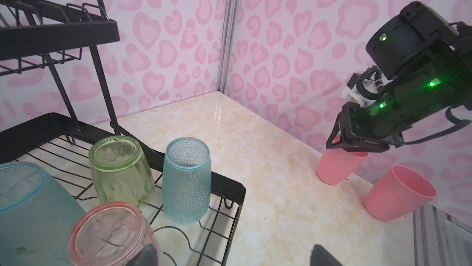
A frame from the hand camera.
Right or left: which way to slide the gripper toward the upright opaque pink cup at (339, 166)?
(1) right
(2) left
(1) right
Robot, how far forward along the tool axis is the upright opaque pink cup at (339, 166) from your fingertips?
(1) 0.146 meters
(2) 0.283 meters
(2) 0.283 meters
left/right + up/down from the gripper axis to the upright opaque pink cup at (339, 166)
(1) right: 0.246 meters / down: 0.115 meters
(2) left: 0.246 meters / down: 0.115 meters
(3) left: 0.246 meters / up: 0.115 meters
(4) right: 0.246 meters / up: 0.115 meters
(1) right: 0.246 meters / down: 0.115 meters
